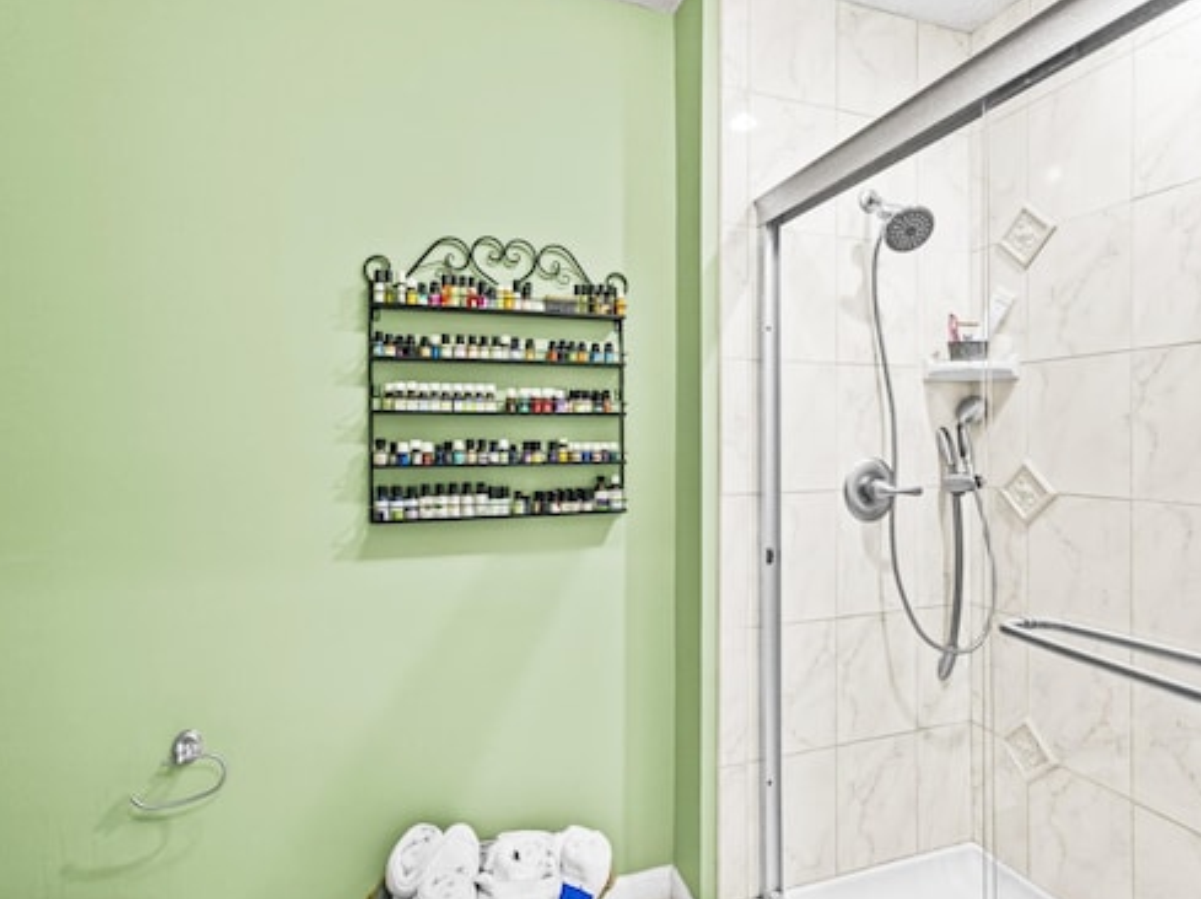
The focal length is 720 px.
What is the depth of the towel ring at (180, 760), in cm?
149.5
